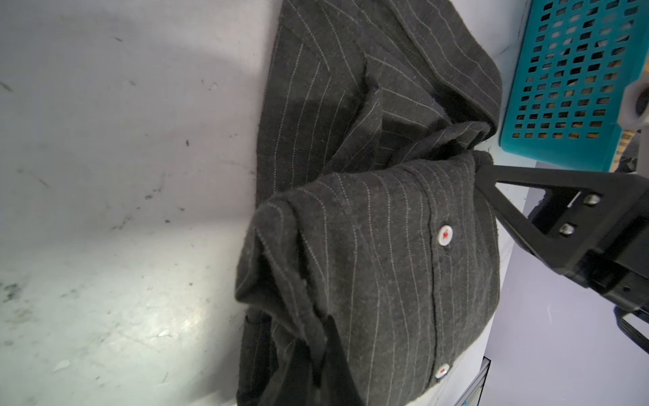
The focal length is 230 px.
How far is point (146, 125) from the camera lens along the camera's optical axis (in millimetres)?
90

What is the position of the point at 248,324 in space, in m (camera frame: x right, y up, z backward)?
(-0.043, -0.069, -0.137)

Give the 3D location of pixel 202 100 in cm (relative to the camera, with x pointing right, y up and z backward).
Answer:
(-5.1, 4.1, -10.0)

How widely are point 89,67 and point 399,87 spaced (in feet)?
0.490

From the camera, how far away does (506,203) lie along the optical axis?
0.170 meters

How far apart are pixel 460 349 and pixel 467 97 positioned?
178 millimetres

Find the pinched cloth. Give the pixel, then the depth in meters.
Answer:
[369,246], 0.100 meters

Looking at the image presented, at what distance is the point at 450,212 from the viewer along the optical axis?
0.131 m

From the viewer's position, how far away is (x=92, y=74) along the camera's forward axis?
0.079 meters

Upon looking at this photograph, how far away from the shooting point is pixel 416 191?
11.6 cm

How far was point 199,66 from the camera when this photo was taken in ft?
0.316

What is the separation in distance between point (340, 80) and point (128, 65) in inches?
3.73

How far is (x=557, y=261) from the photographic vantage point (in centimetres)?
15.0

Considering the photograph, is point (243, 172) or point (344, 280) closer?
point (344, 280)

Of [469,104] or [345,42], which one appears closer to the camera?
[345,42]

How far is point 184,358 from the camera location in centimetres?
12.0

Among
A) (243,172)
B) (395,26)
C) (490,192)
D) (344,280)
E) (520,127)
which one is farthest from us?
(520,127)

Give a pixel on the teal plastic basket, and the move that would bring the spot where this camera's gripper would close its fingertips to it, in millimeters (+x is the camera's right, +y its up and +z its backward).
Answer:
[561,70], offset (277, 189, -164)

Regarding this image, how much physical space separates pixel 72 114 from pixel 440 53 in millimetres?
210
